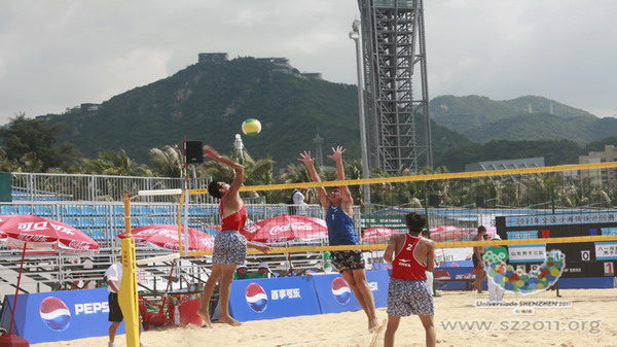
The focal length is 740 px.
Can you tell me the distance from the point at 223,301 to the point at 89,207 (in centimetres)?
921

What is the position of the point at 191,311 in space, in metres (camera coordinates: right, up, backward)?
(-1.91, -2.25, -12.05)

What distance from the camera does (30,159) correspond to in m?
52.4

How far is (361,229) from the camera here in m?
18.0

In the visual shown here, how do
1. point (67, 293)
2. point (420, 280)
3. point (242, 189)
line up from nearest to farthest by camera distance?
point (420, 280) < point (242, 189) < point (67, 293)

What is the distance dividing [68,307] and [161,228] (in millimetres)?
2053

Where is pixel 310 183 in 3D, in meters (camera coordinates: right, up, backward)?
(0.02, -0.12, -8.80)

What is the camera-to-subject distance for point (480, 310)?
42.2 feet

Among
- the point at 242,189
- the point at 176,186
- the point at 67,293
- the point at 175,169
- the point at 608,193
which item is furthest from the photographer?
the point at 175,169

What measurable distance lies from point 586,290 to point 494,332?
803cm

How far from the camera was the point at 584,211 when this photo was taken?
16172mm

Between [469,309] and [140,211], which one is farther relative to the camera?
[140,211]

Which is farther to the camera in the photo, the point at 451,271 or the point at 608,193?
the point at 451,271

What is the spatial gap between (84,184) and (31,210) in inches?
173

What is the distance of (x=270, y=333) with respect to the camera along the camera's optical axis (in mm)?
10680

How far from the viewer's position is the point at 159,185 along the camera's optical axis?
79.9 ft

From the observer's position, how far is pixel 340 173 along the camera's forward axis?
873cm

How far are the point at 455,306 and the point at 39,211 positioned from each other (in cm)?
839

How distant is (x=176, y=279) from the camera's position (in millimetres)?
15172

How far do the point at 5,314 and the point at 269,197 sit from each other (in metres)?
20.7

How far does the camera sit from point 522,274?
16.2 metres

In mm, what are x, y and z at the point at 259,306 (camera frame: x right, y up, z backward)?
(-831, -2257, -12555)

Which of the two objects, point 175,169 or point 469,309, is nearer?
point 469,309
